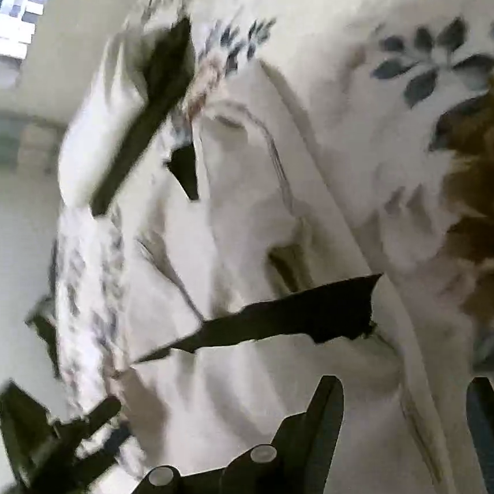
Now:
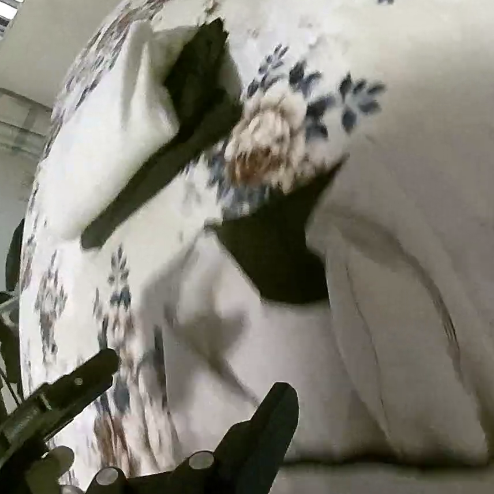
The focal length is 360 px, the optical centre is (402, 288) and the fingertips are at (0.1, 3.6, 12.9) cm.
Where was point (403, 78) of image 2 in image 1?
[288, 10]
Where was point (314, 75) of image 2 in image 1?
[235, 31]
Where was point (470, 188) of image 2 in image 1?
[319, 62]
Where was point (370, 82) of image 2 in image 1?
[267, 21]
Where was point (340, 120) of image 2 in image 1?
[245, 55]
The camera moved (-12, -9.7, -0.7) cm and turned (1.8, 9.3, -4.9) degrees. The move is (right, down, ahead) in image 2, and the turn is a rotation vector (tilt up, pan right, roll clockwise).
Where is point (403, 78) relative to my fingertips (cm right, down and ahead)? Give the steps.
In image 1: (288, 10)
Lens distortion: too large to triangulate
Depth ≈ 23.8 cm
Right of the camera ≈ 0.1 cm
Down from the camera ≈ -15.9 cm
From the fingertips = (right, down, depth) − fingertips = (0.1, -15.9, 23.8) − (0.1, 3.6, 12.9) = (0.0, -19.5, 10.9) cm
Would closing now pinch that exact spot? no
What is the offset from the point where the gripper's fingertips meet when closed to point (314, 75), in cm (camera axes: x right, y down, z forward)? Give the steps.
In image 1: (235, 31)
Lens distortion: too large to triangulate
Depth ≈ 26.3 cm
Right of the camera ≈ -7.5 cm
Down from the camera ≈ -18.3 cm
From the fingertips = (right, down, depth) − fingertips = (-7.5, -18.3, 26.3) − (0.1, 3.6, 12.9) = (-7.6, -21.9, 13.4) cm
Would closing now pinch that exact spot? no
